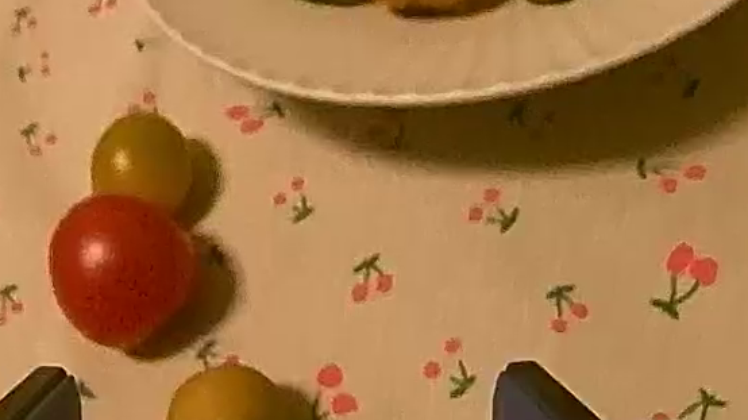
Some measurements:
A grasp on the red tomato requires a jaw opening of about 37 millimetres.
